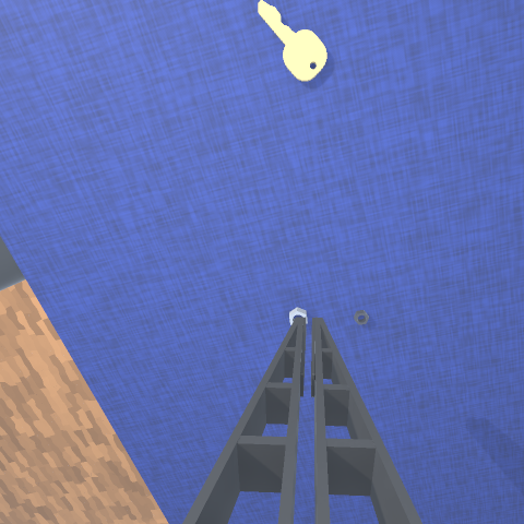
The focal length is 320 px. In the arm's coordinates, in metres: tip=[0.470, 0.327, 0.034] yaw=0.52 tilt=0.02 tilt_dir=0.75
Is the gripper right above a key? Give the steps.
Key: at (296, 45)
Spot straight below the gripper: (307, 264)
Error right in the picture ≈ -0.009 m
Error up in the picture ≈ 0.137 m
Picture right, in the arm's axes = (cos(yaw), sin(yaw)) = (cos(0.52), sin(0.52)) = (0.868, 0.497)
Picture up, in the arm's axes = (-sin(yaw), cos(yaw)) = (-0.497, 0.868)
Move = error right * picture right + error up * picture up = -0.009 * (0.868, 0.497) + 0.137 * (-0.497, 0.868) = (-0.076, 0.114) m
Goal = tip + move = (0.470, 0.327) + (-0.076, 0.114) = (0.394, 0.441) m
Length of the move = sqrt((-0.076)^2 + 0.114^2) = 0.137 m
Lined up (within 0.02 m)? 0.137 >= 0.02, so no
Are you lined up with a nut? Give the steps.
Nut: at (296, 312)
Spot straight below the gripper: (307, 264)
Error right in the picture ≈ -0.008 m
Error up in the picture ≈ -0.036 m
Picture right, in the arm's axes = (cos(yaw), sin(yaw)) = (cos(0.52), sin(0.52)) = (0.868, 0.497)
Picture up, in the arm's axes = (-sin(yaw), cos(yaw)) = (-0.497, 0.868)
Move = error right * picture right + error up * picture up = -0.008 * (0.868, 0.497) + (-0.036) * (-0.497, 0.868) = (0.011, -0.035) m
Goal = tip + move = (0.470, 0.327) + (0.011, -0.035) = (0.481, 0.292) m
Length of the move = sqrt(0.011^2 + (-0.035)^2) = 0.037 m
Lined up (within 0.02 m)? 0.037 >= 0.02, so no
